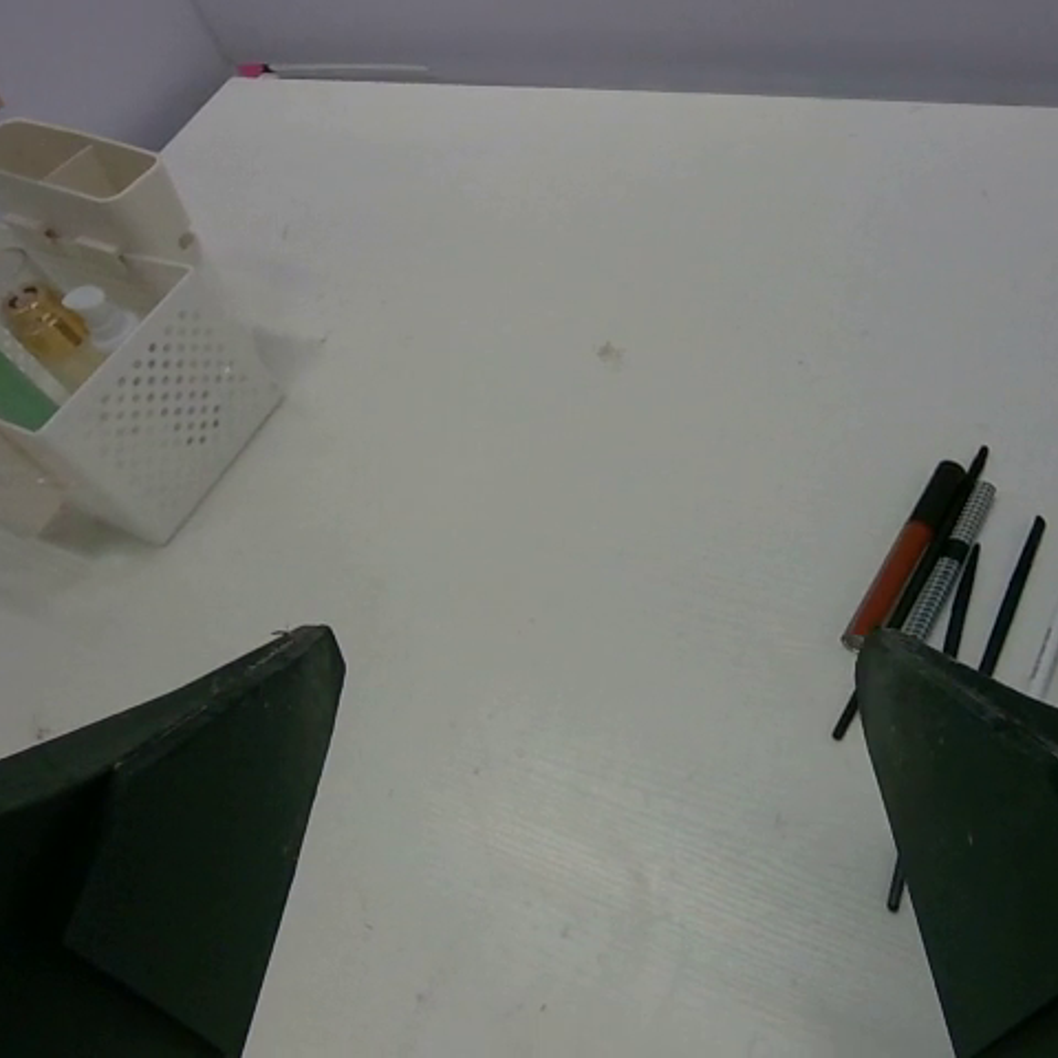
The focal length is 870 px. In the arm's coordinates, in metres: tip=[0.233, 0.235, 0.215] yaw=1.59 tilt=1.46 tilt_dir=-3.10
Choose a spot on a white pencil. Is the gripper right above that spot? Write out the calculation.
White pencil: pixel (1052, 644)
Where the gripper would land: (713, 901)
Gap right in the image ≈ 0.144 m
Gap up in the image ≈ 0.090 m
Image right, in the arm's axes = (cos(yaw), sin(yaw)) = (cos(1.59), sin(1.59)) = (-0.019, 1.000)
Image up, in the arm's axes = (-sin(yaw), cos(yaw)) = (-1.000, -0.019)
Move = gap right × image right + gap up × image up = 0.144 × (-0.019, 1.000) + 0.090 × (-1.000, -0.019) = (-0.093, 0.142) m
Target = tip + move = (0.233, 0.235) + (-0.093, 0.142) = (0.140, 0.377) m
Distance to move = √((-0.093)² + 0.142²) = 0.170 m
Lined up (within 0.02 m)? 0.170 ≥ 0.02, so no
